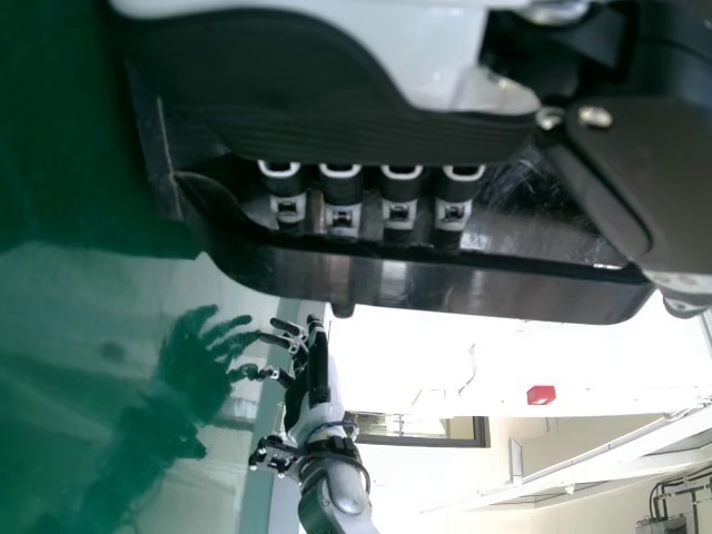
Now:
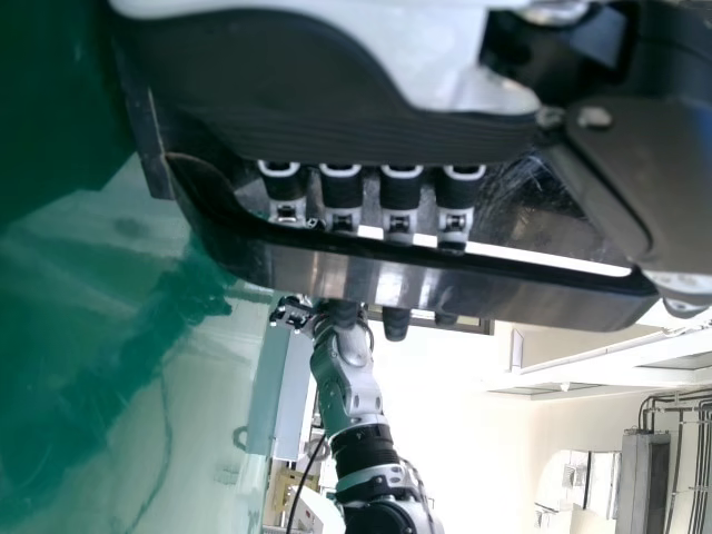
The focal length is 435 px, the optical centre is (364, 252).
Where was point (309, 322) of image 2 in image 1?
[295, 464]
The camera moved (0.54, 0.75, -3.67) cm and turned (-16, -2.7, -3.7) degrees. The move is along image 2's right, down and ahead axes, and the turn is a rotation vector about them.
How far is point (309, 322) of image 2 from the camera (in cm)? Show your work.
Match in image 1: (295, 464)
Lens distortion: too large to triangulate
Depth ≈ 39.0 cm
